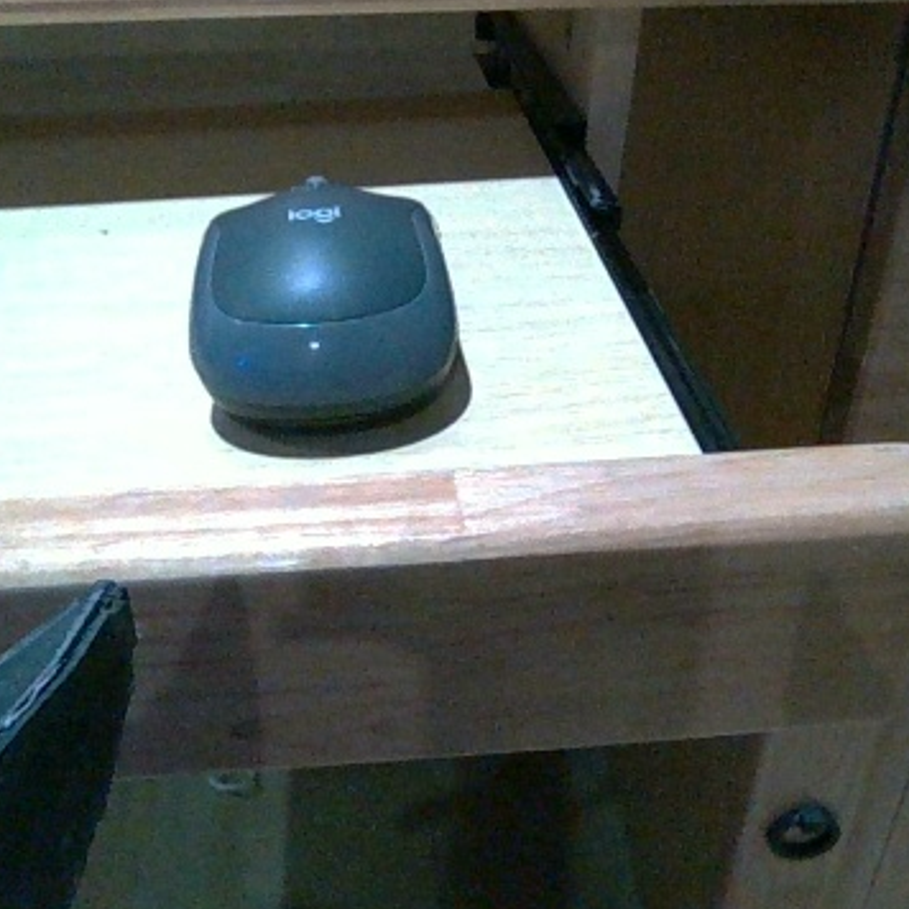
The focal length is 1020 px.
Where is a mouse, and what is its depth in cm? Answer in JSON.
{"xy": [320, 320], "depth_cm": 20.8}
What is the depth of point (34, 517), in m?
0.16
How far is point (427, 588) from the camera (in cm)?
16.3
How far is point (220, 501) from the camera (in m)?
0.17
